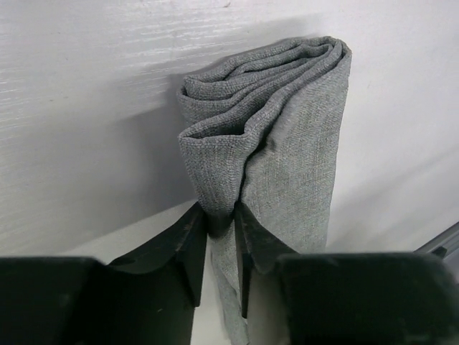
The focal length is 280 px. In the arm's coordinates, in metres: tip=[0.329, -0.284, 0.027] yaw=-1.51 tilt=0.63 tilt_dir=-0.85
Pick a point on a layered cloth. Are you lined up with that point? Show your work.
Layered cloth: pixel (287, 144)
Going straight down, the gripper lands at: (207, 193)
Offset right in the image ≈ 0.035 m
Offset up in the image ≈ 0.032 m
Image right, in the arm's axes = (cos(yaw), sin(yaw)) = (cos(-1.51), sin(-1.51)) = (0.061, -0.998)
Image up, in the arm's axes = (-sin(yaw), cos(yaw)) = (0.998, 0.061)
Move = offset right × image right + offset up × image up = 0.035 × (0.061, -0.998) + 0.032 × (0.998, 0.061) = (0.034, -0.033) m
Goal = tip + move = (0.329, -0.284) + (0.034, -0.033) = (0.363, -0.317) m
Length of the move = √(0.034² + (-0.033)²) = 0.047 m
Lined up (within 0.02 m)? 0.047 ≥ 0.02, so no
